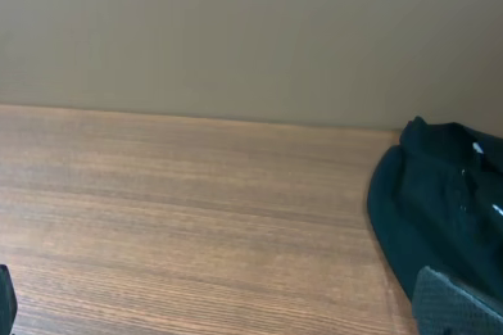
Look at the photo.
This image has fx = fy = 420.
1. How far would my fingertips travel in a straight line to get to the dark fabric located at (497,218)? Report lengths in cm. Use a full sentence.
From the fingertips, the distance to the dark fabric located at (497,218) comes to 40.1 cm.
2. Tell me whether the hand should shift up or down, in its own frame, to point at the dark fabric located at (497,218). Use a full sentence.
In the gripper's own frame, the vertical direction toward the dark fabric located at (497,218) is down.
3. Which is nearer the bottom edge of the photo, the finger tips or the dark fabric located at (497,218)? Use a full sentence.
The finger tips are nearer the bottom of the photo than the dark fabric located at (497,218).
